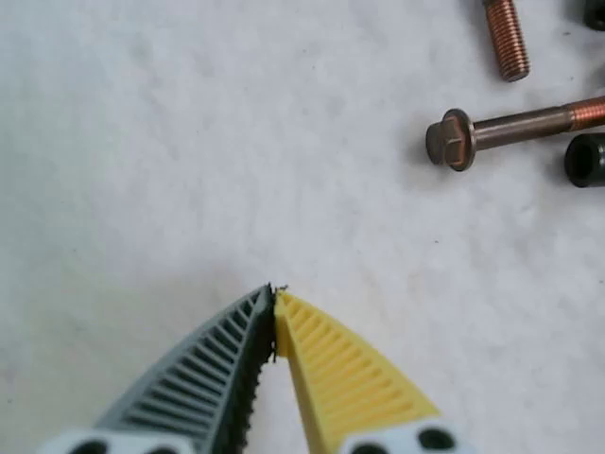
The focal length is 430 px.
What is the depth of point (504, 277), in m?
0.142
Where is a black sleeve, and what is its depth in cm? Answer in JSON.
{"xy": [587, 159], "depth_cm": 14.1}
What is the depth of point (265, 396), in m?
0.141
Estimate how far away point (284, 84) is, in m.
0.159
